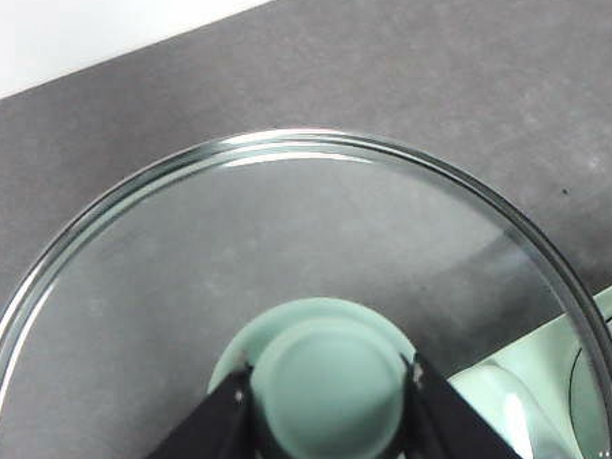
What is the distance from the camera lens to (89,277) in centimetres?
45.4

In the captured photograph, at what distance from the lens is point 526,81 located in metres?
0.55

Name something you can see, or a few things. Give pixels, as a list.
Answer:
- glass lid [158, 256]

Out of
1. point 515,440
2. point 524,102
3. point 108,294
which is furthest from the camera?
point 524,102

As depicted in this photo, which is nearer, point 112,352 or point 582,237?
point 112,352

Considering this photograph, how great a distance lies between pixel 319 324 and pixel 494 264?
38.5 centimetres

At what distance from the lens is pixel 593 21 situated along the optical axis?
57.8cm

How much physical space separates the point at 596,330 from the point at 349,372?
0.09 metres

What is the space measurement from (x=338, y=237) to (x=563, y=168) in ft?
0.66

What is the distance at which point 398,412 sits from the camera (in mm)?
106

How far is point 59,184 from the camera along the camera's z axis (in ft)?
1.60

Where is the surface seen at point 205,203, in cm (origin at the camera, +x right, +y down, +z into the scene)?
(-8.0, -2.1, 49.5)

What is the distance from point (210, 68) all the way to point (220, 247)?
170mm

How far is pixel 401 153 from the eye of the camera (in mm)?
177

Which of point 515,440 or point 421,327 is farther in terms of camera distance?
point 421,327

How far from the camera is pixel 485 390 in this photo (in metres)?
0.34

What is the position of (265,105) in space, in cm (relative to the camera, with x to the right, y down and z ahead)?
(-3.5, -10.6, 52.8)

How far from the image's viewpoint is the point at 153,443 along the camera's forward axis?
0.41m
